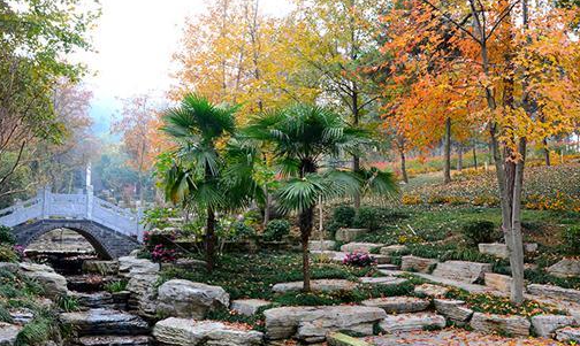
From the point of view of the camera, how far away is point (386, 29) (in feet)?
49.3

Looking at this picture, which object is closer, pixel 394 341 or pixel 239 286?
pixel 394 341

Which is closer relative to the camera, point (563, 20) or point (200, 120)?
point (563, 20)

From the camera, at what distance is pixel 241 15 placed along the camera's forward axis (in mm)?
18530

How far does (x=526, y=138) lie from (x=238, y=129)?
527 centimetres

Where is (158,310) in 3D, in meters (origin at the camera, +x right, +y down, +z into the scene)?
(-2.57, 2.69, 9.53)

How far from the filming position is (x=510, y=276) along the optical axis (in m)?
10.3

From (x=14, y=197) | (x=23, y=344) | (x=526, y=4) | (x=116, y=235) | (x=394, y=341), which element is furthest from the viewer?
(x=14, y=197)

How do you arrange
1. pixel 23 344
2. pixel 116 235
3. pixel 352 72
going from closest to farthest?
pixel 23 344 → pixel 352 72 → pixel 116 235

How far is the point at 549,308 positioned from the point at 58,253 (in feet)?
56.3

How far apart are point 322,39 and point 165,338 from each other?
1003 cm

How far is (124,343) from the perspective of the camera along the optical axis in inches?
352

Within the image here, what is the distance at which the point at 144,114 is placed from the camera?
32996 millimetres

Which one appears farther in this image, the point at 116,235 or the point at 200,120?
the point at 116,235

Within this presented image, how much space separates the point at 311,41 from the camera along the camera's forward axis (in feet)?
48.7

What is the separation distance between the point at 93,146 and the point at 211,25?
2952 centimetres

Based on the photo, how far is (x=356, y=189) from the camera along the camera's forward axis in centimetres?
852

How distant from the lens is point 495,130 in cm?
936

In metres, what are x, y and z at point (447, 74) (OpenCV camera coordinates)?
(2.88, -1.82, 9.26)

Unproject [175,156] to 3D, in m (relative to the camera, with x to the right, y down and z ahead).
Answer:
(-2.28, -0.32, 9.72)

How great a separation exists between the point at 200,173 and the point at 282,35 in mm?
7087

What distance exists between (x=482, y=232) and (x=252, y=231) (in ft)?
20.3

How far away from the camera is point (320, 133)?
868 centimetres
